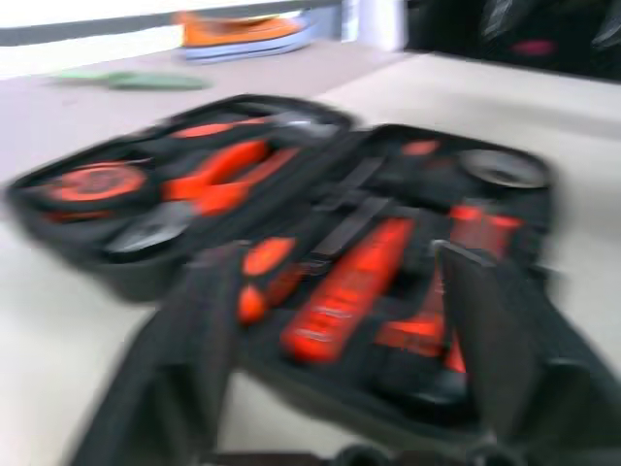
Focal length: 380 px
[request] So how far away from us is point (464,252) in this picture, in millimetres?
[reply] 93mm.
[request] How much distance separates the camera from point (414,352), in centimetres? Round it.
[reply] 14cm.
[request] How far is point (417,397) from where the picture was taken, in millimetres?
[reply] 126mm.
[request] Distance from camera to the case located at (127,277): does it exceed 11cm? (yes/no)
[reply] Yes.
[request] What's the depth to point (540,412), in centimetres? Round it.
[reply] 7cm.
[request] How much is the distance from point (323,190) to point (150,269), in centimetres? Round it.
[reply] 11cm.
